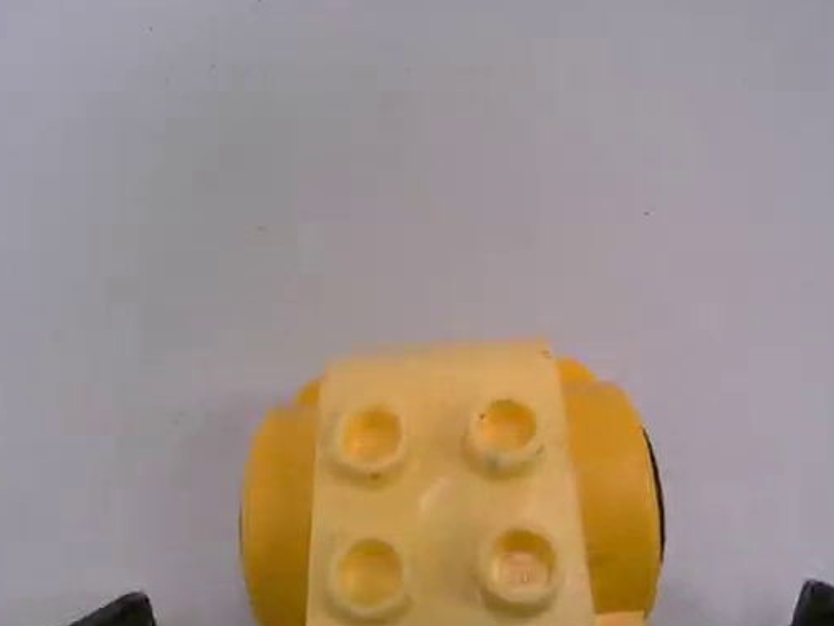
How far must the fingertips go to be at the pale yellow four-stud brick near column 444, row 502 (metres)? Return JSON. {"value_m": 0.027}
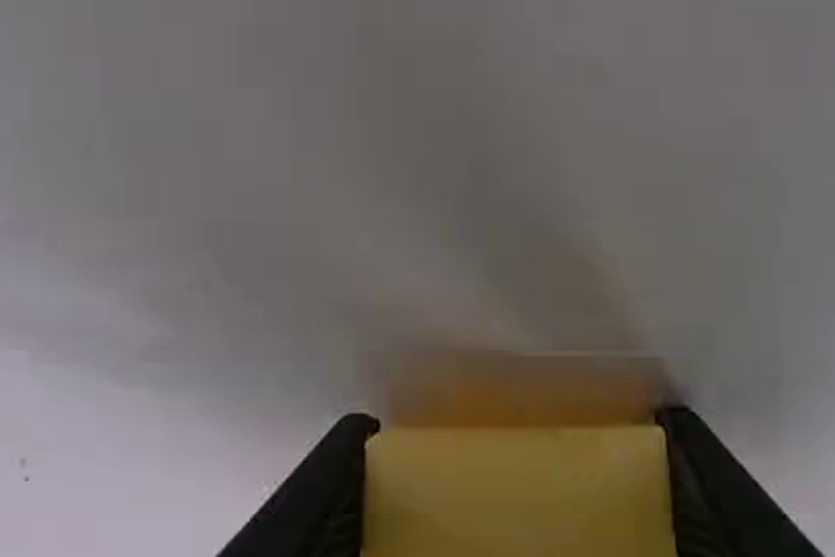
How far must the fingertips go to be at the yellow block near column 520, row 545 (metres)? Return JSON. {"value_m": 0.015}
